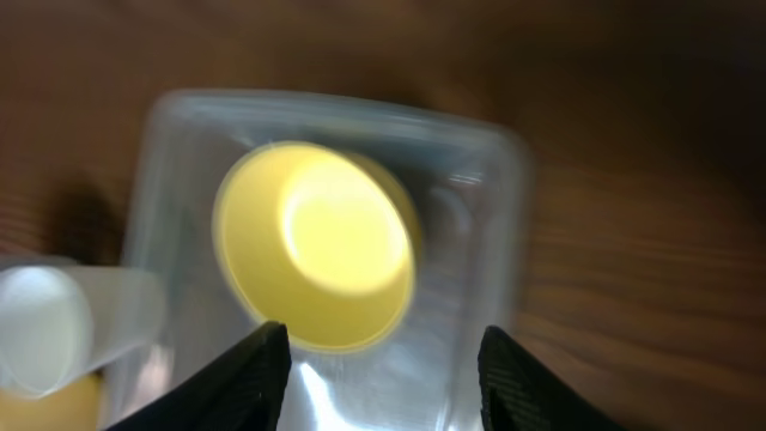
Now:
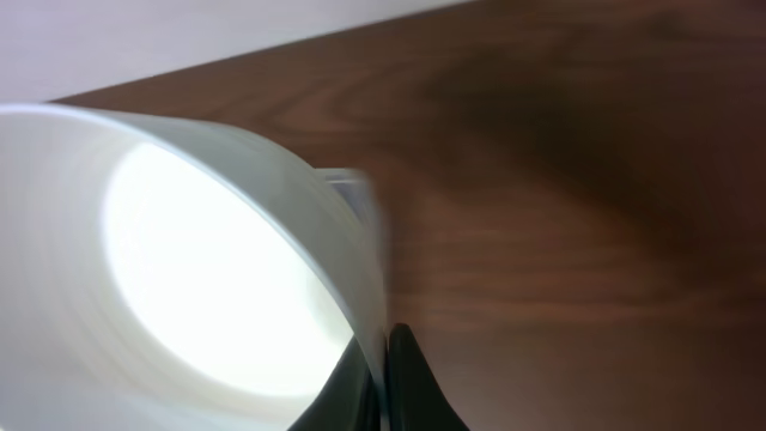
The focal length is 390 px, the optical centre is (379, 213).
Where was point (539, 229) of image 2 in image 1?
[705, 246]
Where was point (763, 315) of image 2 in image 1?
out of view
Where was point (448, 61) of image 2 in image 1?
out of view
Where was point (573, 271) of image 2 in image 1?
[743, 318]
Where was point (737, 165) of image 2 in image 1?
out of view
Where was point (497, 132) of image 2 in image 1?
[675, 75]
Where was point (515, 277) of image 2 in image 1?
[649, 308]
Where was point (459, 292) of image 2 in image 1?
[559, 312]
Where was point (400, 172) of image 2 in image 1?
[500, 112]
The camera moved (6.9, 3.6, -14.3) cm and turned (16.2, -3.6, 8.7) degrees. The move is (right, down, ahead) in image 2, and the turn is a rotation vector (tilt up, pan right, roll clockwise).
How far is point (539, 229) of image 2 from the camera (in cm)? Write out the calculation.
Same point in image 1: (705, 246)
Lens distortion: small
Without the rotation = (705, 246) rotated by (-16.2, 3.6, -8.7) degrees = (777, 309)
Shift in x = 777 - 539 = 238 px
Pixels from centre = 777 - 379 = 398 px
Depth = (focal length * move right - pixels from centre * move ahead) / shift = (390 * 6.9 - 398 * (-14.3)) / 238 = (2691 - (-5691.4)) / 238 = 8382.4 / 238 = 35.2 cm
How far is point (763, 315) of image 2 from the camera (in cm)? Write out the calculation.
Same point in image 1: out of view, so can't triangulate
Depth: about 28.6 cm
